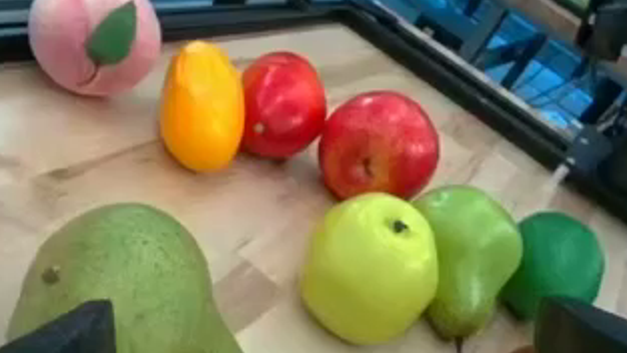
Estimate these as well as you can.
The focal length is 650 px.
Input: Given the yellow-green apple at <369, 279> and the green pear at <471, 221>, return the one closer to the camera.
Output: Between the yellow-green apple at <369, 279> and the green pear at <471, 221>, the one more in the foreground is the yellow-green apple.
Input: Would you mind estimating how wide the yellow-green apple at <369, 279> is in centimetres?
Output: From the image, the width of the yellow-green apple at <369, 279> is estimated at 6.6 centimeters.
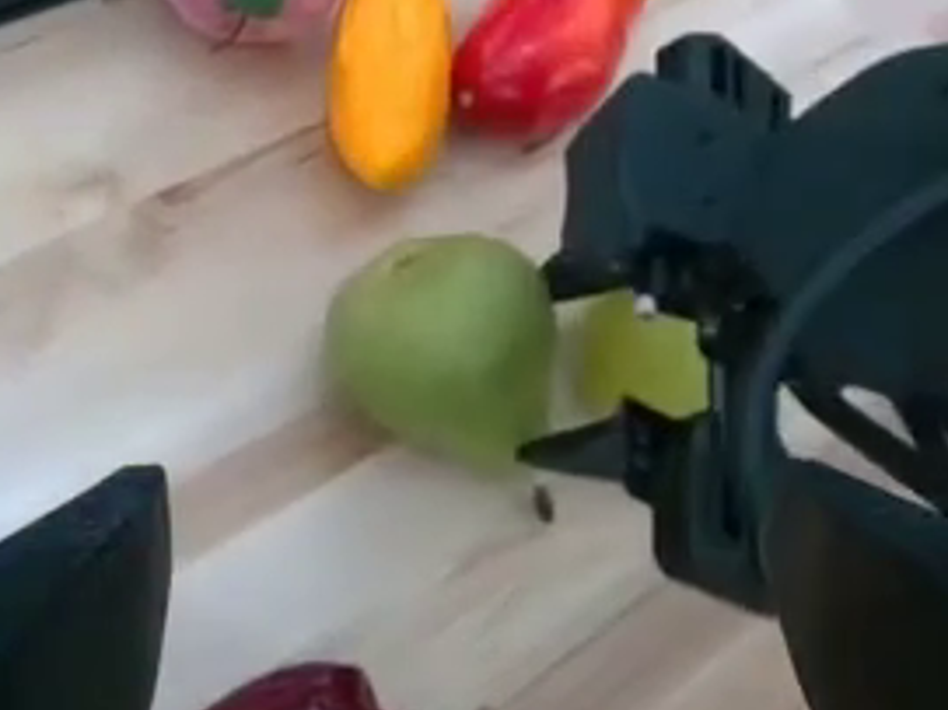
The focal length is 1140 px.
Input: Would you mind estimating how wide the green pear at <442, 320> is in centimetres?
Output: From the image, the width of the green pear at <442, 320> is estimated at 7.7 centimeters.
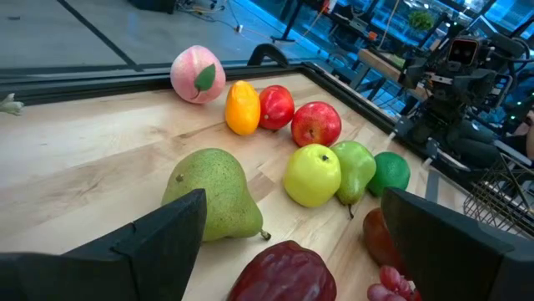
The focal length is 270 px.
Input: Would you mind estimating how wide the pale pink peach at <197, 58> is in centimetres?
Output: From the image, the width of the pale pink peach at <197, 58> is estimated at 7.7 centimeters.
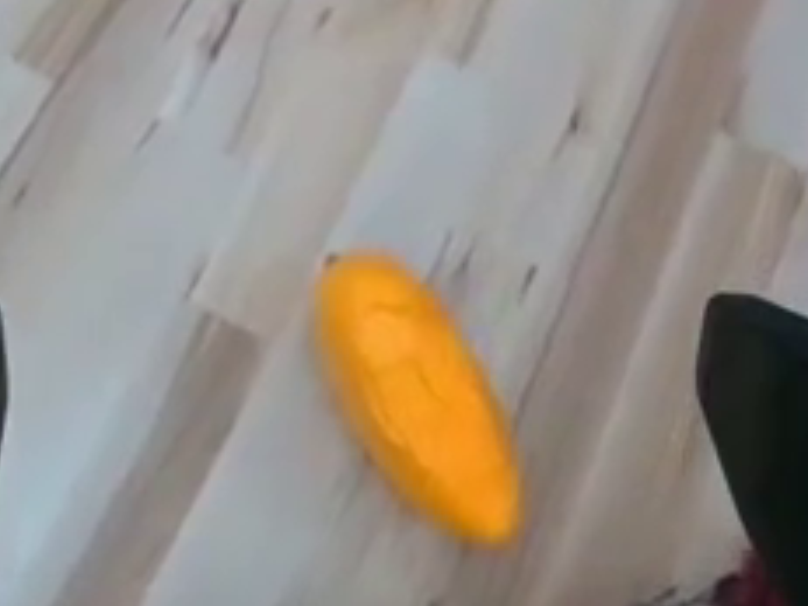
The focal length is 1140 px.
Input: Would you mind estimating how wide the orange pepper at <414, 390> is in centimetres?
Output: From the image, the width of the orange pepper at <414, 390> is estimated at 5.2 centimeters.
